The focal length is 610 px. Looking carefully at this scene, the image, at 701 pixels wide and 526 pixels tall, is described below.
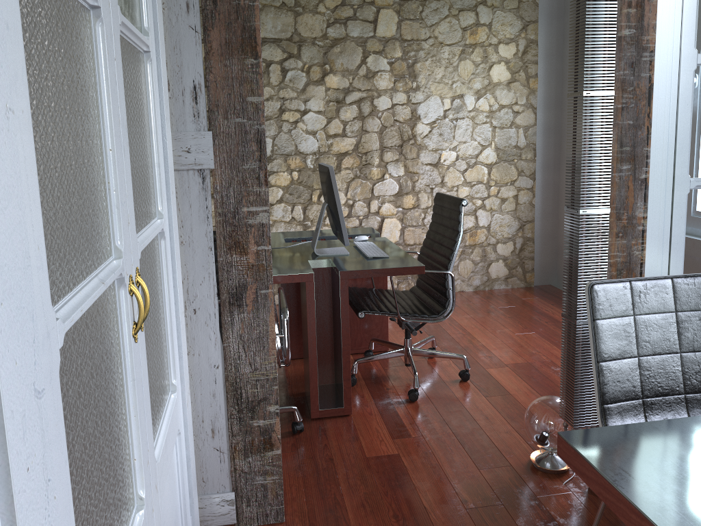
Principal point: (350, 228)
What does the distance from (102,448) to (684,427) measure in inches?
51.2

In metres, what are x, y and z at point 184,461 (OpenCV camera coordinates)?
(-0.45, 0.63, 1.64)

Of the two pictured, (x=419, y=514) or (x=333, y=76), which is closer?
(x=419, y=514)

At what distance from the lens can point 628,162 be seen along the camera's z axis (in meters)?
2.10

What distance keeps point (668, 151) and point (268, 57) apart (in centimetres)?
330

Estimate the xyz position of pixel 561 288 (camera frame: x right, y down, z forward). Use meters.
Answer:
(1.85, 0.52, 5.32)

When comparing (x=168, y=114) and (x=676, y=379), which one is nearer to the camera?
(x=168, y=114)

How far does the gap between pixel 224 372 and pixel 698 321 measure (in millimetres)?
1521

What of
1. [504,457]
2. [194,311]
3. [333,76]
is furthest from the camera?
[333,76]

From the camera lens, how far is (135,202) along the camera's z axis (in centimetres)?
122

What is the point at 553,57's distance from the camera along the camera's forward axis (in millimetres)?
5108

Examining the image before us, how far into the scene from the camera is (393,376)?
3.47 metres

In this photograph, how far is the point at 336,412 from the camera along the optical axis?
9.78ft

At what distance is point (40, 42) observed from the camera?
0.70 m

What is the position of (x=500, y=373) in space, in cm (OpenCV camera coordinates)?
(86, 83, 346)

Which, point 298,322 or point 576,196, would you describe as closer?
point 576,196

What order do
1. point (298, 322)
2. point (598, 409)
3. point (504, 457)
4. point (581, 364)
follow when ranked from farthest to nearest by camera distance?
point (298, 322)
point (504, 457)
point (581, 364)
point (598, 409)

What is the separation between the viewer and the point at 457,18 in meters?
4.91

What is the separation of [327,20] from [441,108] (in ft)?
3.79

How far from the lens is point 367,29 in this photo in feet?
15.8

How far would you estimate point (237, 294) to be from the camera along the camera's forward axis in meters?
2.03

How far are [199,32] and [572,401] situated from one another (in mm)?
1806

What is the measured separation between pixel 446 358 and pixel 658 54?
2.21 metres
